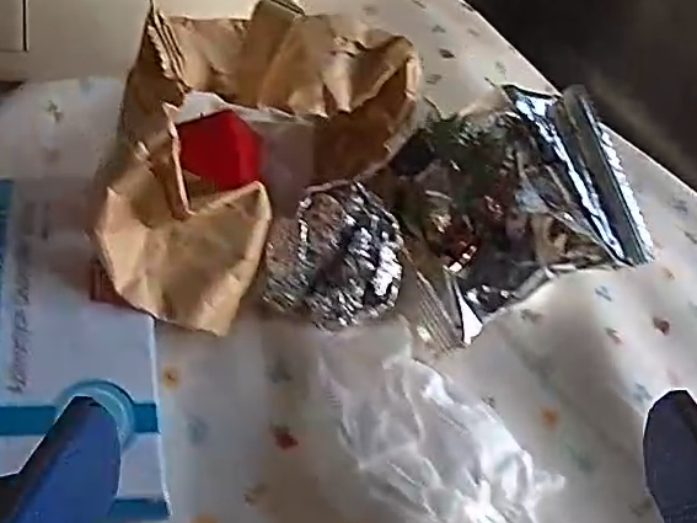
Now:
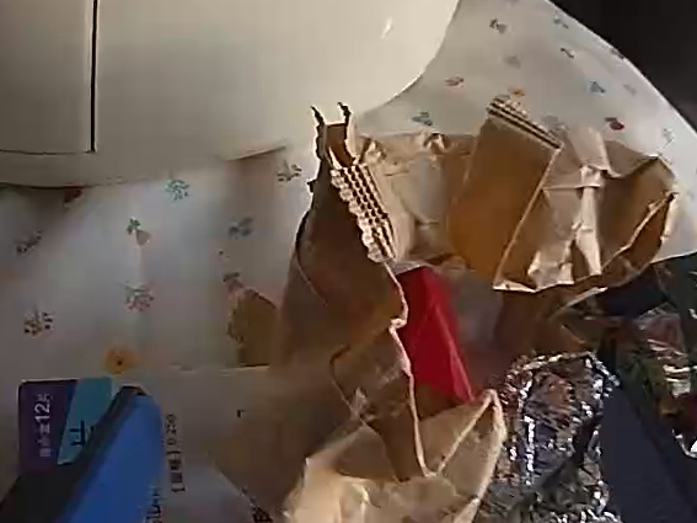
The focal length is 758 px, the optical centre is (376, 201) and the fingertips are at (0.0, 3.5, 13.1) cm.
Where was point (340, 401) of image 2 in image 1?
[134, 155]
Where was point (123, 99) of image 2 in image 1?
[46, 13]
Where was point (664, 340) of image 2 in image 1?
[436, 189]
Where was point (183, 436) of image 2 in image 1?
[55, 212]
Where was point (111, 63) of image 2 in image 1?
out of view
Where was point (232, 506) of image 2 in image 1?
[78, 254]
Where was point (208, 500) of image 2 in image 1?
[63, 248]
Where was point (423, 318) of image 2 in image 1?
[219, 134]
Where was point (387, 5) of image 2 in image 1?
out of view
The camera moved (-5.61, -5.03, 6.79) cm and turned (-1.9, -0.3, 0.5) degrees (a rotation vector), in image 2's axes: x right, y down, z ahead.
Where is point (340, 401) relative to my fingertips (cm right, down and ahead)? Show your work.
In image 1: (134, 155)
Lens distortion: small
Corrected for the turn = (134, 155) rotated by (1.9, 0.3, -0.5) degrees = (137, 132)
Shift in y = 132 − 401 = -269 px
Pixels from centre = 132 − 201 = -69 px
Depth = (focal length × move down − pixels from centre × move ahead) / shift = (758 × (-5.03) − (-69) × 6.79) / (-269) = (-3812.74 − (-468.51)) / (-269) = -3344.23 / (-269) = 12.4 cm
Right of the camera = (x − centre x) × depth / focal length = (340 − 376) × 12.4 / 758 = -0.6 cm
Down from the camera = (y − centre y) × depth / focal length = (401 − 201) × 12.4 / 758 = 3.3 cm
From the fingertips = (right, down, depth) − fingertips = (-0.6, 3.3, 12.4) − (0.0, 3.5, 13.1) = (-0.6, -0.2, -0.7) cm
Would the fingertips close on that exact spot? yes
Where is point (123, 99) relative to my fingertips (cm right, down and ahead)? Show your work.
In image 1: (46, 13)
Lens distortion: too large to triangulate
Depth by eye ≈ 17.8 cm
Right of the camera ≈ -6.2 cm
Down from the camera ≈ -2.5 cm
From the fingertips = (right, down, depth) − fingertips = (-6.2, -2.5, 17.8) − (0.0, 3.5, 13.1) = (-6.2, -6.0, 4.7) cm
Would the fingertips close on that exact spot? no
